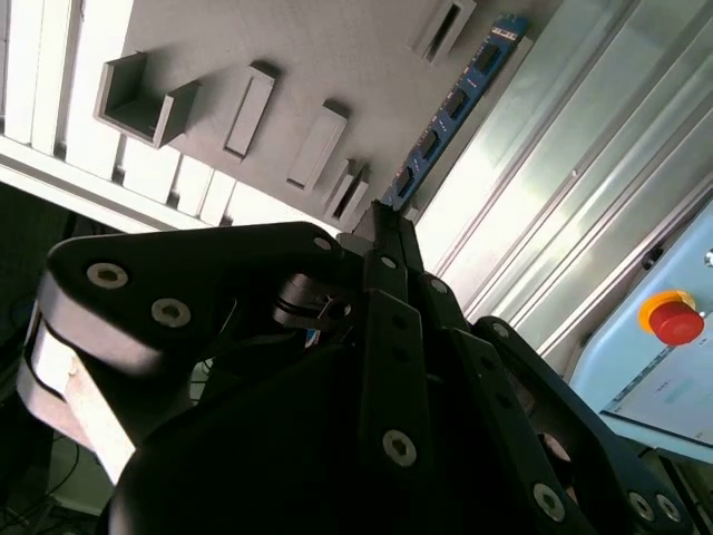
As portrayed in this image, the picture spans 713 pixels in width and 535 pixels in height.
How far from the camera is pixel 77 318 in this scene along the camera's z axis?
6.8 cm

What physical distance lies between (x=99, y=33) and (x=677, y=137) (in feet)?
1.182

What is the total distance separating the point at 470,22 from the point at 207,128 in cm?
16.8

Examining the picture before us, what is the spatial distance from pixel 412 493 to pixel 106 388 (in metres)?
0.049

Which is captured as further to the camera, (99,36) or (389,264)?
(99,36)

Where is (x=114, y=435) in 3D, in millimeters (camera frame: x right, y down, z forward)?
(-37, 26, 66)

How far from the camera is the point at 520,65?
0.257 metres

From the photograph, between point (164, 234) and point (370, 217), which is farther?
point (370, 217)

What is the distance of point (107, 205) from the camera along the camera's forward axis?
1.039ft

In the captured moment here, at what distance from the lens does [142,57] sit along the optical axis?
252 millimetres

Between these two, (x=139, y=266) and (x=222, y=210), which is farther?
(x=222, y=210)

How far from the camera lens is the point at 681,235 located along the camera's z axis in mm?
283

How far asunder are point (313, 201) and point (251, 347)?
21.2 centimetres

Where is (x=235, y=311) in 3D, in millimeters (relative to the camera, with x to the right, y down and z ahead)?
(-26, 10, 97)

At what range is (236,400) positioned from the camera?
0.222ft

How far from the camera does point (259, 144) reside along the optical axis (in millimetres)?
282

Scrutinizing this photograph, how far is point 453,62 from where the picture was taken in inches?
9.99

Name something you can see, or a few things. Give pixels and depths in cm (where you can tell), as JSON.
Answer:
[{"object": "ram", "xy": [446, 106]}, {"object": "red button", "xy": [674, 318], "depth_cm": 28.4}]
